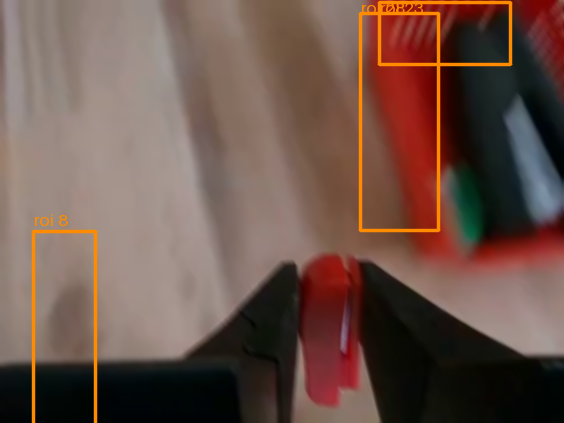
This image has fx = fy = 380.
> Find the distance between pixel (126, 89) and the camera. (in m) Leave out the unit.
0.197
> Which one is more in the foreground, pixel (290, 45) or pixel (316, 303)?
pixel (316, 303)
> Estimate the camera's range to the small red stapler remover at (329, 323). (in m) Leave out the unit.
0.092
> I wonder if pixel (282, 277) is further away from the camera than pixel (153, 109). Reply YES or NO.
NO.
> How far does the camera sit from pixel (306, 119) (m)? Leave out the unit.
0.190
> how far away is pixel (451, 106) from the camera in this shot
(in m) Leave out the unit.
0.181
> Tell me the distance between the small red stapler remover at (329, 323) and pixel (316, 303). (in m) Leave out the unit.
0.007
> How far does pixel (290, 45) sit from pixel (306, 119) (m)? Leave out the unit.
0.048
